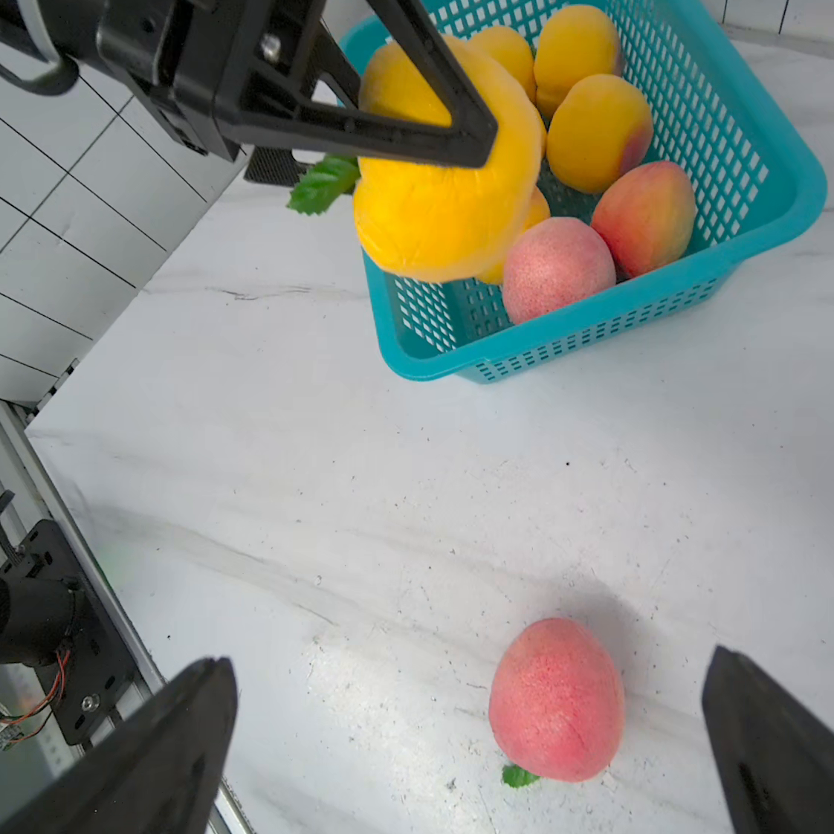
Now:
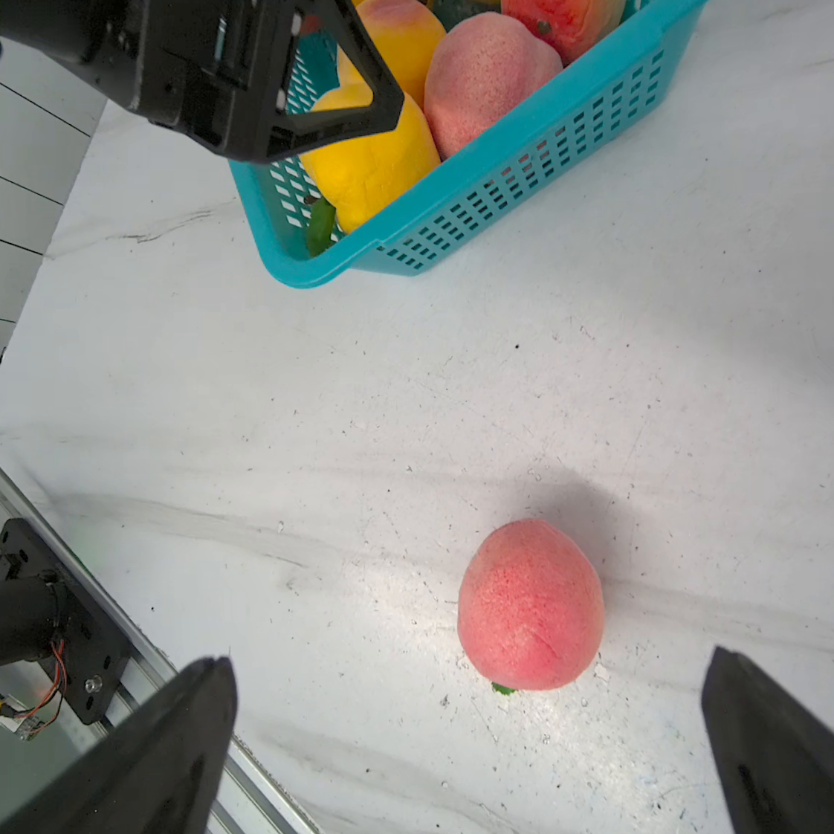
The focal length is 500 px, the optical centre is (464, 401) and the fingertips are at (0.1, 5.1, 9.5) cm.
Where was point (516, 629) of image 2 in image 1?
[553, 715]
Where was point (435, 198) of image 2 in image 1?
[531, 340]
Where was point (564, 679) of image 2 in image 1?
[586, 773]
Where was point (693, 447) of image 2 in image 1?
[714, 584]
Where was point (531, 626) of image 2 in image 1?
[566, 714]
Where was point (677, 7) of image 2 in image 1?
[730, 257]
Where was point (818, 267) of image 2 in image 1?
[828, 454]
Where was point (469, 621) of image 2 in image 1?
[506, 699]
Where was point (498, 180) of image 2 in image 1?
[578, 335]
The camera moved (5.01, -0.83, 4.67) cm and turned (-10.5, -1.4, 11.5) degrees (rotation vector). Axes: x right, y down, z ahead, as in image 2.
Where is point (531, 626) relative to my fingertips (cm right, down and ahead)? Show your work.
In image 1: (566, 714)
Lens distortion: small
Corrected for the turn = (566, 714) rotated by (10.5, 1.4, -11.5) degrees = (616, 576)
Parallax in x = 616 - 531 = 85 px
Pixels from centre = 616 - 464 = 152 px
Depth = (focal length * move right - pixels from centre * move ahead) / parallax = (500 * 5.01 - 152 * 4.67) / 85 = (2505 - 709.84) / 85 = 1795.16 / 85 = 21.1 cm
Right of the camera ~ 2.8 cm
Down from the camera ~ 8.9 cm
Offset = (right, down, depth) - fingertips = (2.8, 8.9, 21.1) - (0.1, 5.1, 9.5) = (2.7, 3.8, 11.6) cm
Would closing now pinch that exact spot? no
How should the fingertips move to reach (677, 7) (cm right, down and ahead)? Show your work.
In image 1: (730, 257)
Lens distortion: small, but non-square pixels can throw off triangulation
Estimated depth ~ 19.3 cm
Right of the camera ~ 8.3 cm
Down from the camera ~ -14.2 cm
Offset = (right, down, depth) - fingertips = (8.3, -14.2, 19.3) - (0.1, 5.1, 9.5) = (8.2, -19.3, 9.8) cm
Would closing now pinch that exact spot? no
